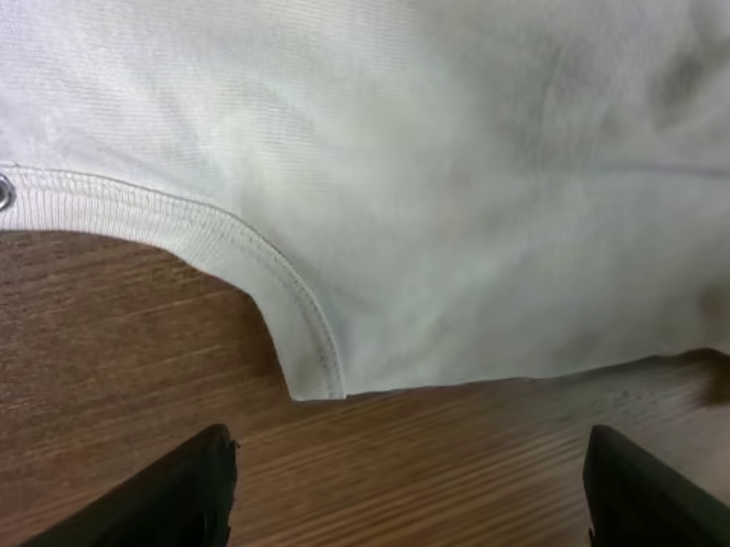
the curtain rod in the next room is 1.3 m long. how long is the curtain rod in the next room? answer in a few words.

1.3 m

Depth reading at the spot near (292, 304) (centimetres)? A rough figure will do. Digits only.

13

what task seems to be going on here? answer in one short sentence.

the gripper seems to be handling or folding a piece of clothing on a wooden surface.

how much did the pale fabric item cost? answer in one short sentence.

i can't tell what it cost from a photo.

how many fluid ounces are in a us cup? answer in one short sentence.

there are 8 us fluid ounces in a us cup.

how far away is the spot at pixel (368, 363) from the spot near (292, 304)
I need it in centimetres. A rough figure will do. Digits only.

3

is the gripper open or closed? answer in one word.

open

